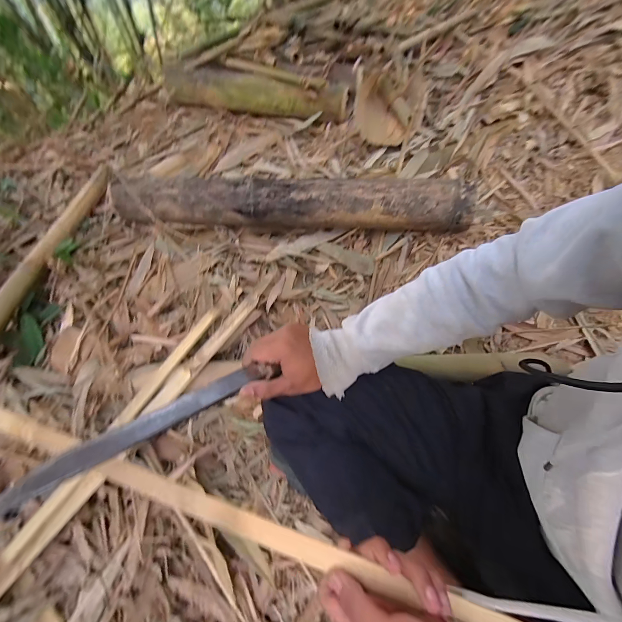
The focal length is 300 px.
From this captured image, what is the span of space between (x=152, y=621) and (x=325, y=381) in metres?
0.46

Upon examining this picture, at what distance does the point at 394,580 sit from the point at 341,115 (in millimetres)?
1204

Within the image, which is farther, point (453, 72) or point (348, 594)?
point (453, 72)

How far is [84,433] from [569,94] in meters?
1.43

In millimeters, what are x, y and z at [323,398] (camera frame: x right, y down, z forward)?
(17, 116, 395)

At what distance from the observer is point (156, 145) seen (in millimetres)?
1052

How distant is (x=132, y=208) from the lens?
2.412ft

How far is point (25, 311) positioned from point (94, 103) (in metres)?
1.47

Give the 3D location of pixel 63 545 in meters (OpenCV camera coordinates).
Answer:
(-0.411, 0.390, 0.496)

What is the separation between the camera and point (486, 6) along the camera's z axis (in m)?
1.19

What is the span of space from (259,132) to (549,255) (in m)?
1.08

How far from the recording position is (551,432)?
318mm

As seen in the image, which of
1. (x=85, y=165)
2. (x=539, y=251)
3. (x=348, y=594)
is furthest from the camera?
(x=85, y=165)

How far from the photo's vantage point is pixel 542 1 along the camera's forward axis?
1077 mm

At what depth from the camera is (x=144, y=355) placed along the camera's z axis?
63.5 centimetres

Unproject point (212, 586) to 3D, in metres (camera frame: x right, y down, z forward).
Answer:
(-0.157, 0.438, 0.475)

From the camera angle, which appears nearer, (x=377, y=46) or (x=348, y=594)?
(x=348, y=594)

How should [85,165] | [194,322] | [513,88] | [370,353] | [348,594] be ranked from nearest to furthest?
[348,594] < [370,353] < [194,322] < [513,88] < [85,165]

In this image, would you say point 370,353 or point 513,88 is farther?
point 513,88

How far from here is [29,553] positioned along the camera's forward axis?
0.46 metres

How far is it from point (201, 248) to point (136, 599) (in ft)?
2.19

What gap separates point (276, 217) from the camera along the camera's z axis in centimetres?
70.3

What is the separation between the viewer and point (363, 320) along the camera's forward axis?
38.5 centimetres
